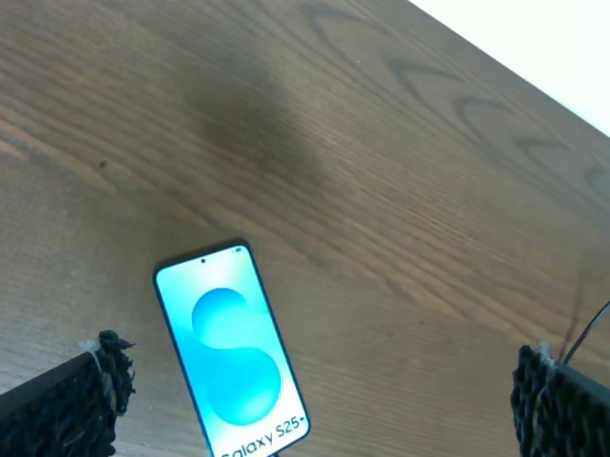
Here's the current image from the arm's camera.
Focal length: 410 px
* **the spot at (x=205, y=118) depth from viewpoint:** 34.9 centimeters
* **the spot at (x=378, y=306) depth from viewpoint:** 37.3 centimeters
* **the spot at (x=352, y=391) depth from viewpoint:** 34.5 centimeters
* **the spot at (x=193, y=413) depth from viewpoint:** 29.5 centimeters
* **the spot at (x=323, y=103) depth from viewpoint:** 40.0 centimeters
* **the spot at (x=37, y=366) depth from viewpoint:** 26.6 centimeters
